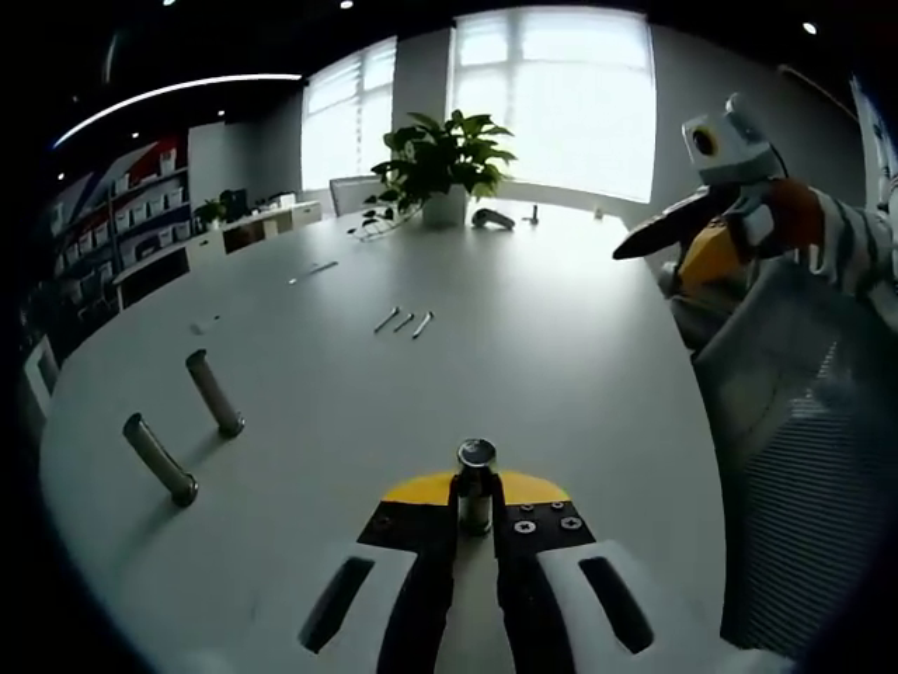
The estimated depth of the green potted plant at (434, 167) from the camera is 70 centimeters.
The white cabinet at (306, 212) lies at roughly 256 centimeters from the camera.
